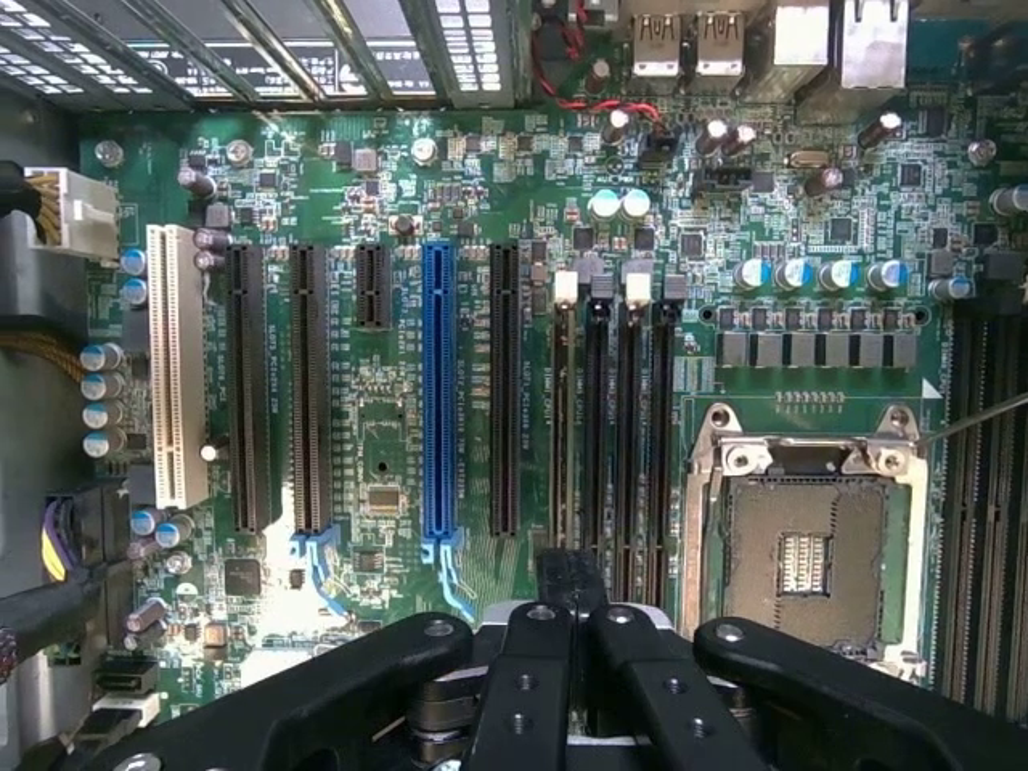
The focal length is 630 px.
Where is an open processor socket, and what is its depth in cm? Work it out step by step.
Position in the image: (803, 546)
Edges: (683, 537), (924, 542)
Size in the image = sqrt((924 - 683)^2 + (542 - 537)^2) = 241 px
Physical size: about 7.7 cm
Distance = focal length * physical size / size in the image = 630 * 7.7 / 241 = 20.1 cm
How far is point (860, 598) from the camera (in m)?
0.200
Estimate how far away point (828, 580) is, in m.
0.200
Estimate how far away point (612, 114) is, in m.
0.180
